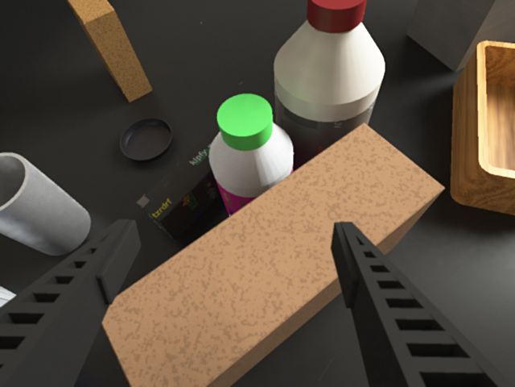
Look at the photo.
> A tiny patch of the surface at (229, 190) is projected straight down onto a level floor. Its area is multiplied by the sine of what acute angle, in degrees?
0 deg.
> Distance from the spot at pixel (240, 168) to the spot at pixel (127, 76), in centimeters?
20.5 cm.
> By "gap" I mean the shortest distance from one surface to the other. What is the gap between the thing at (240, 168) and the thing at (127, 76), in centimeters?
15.6 cm.
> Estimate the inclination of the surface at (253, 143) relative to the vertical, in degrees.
0 deg.
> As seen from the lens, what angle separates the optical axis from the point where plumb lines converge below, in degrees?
29 deg.
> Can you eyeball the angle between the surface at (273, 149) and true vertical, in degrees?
32 deg.
